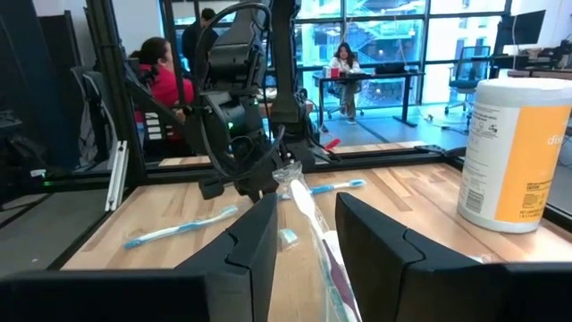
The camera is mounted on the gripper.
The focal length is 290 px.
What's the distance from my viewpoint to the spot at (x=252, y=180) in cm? The camera is 40.7 centimetres from the spot at (x=252, y=180).
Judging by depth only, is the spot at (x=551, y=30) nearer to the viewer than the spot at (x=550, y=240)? no
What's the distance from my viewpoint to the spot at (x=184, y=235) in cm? It's 46.0 centimetres away.
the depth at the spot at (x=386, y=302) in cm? Looks like 6.7 centimetres.
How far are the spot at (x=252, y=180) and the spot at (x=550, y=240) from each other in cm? Estimated: 42.6 centimetres.
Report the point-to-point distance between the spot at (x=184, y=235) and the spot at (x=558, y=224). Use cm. Somewhere around 57.2 centimetres.
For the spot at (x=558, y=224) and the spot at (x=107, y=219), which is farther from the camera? Looks like the spot at (x=107, y=219).
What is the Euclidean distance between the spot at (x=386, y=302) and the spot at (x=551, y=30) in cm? Approximately 450.3 centimetres.
